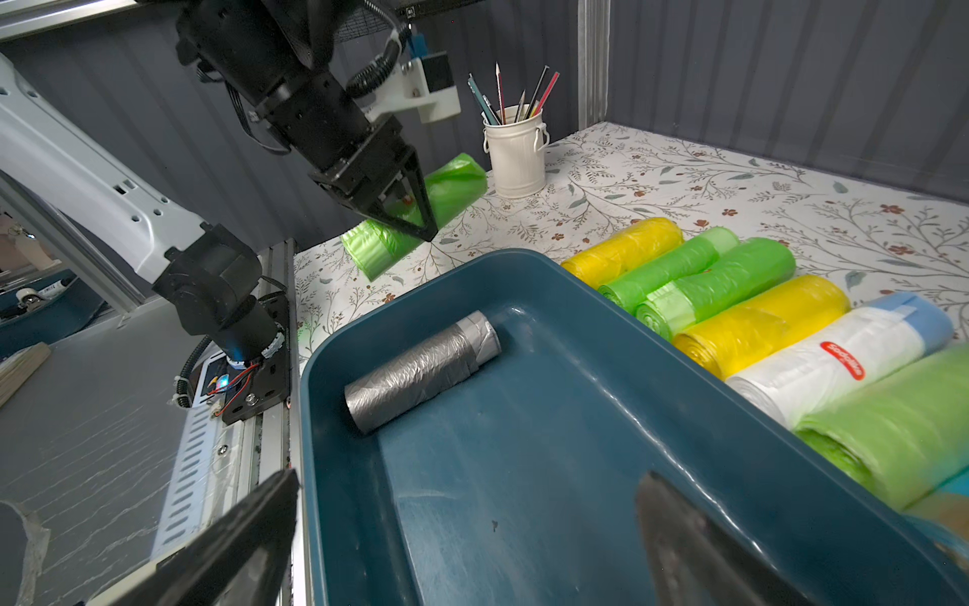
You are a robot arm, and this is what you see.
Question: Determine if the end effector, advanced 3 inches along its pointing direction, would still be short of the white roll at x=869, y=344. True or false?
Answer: True.

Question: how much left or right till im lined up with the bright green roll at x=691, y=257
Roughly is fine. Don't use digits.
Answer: Right by nine inches.

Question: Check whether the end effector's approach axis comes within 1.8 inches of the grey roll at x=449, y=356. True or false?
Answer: False.

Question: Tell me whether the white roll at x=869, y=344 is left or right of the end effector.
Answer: Right.

